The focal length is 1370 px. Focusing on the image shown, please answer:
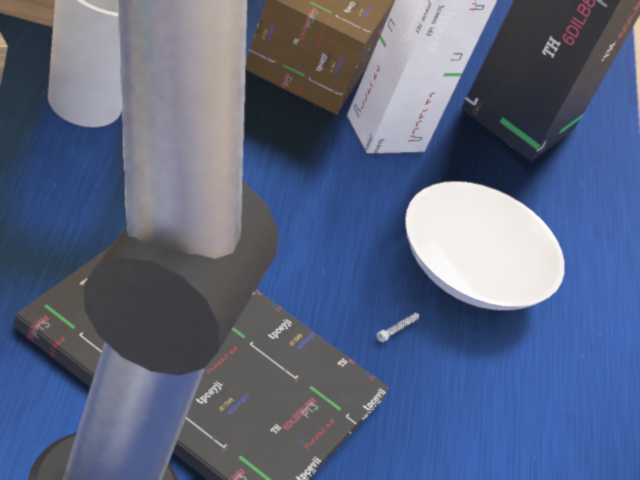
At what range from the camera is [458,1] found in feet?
2.771

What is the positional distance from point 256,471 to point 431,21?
31.2cm

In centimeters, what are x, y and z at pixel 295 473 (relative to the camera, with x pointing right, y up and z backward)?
(-1.3, -12.1, -70.7)

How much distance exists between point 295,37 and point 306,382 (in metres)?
0.270

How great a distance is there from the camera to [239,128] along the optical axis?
48.4 centimetres

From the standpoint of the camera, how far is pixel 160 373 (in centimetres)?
54.4

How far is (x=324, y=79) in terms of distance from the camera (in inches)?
36.56

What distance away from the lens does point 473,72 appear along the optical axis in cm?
103.0

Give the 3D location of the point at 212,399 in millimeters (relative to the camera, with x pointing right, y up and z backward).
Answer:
(-57, -84, -724)

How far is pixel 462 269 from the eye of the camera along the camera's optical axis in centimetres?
86.5

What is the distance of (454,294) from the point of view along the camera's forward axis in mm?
826

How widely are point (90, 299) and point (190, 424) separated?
20.7cm

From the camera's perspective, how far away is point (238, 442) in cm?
70.9

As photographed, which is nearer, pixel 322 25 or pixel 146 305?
pixel 146 305

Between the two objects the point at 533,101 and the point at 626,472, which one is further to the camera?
the point at 533,101

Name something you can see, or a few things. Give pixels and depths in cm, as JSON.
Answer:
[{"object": "bolt", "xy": [397, 327], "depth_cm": 81.1}]

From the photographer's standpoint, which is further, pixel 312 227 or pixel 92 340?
pixel 312 227

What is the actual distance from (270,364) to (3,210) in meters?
0.180
